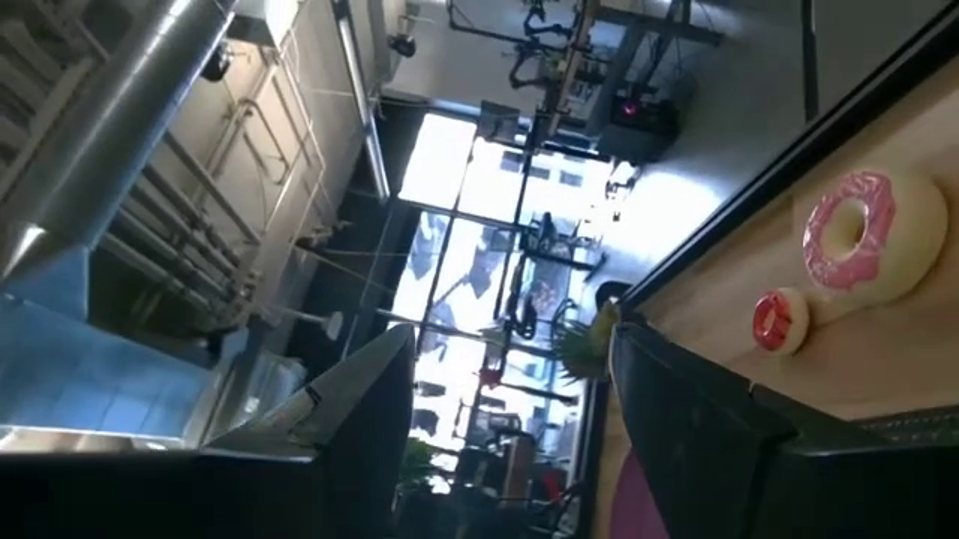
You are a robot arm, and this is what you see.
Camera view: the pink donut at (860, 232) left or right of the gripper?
From what I can see, right.
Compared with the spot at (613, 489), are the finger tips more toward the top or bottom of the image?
The finger tips are nearer the top of the image than the spot at (613, 489).
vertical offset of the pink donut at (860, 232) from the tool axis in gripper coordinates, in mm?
You'd move 25 mm down.
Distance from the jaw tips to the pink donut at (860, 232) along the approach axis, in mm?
I'd say 181 mm.
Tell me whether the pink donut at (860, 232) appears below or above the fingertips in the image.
The pink donut at (860, 232) appears above the fingertips in the image.
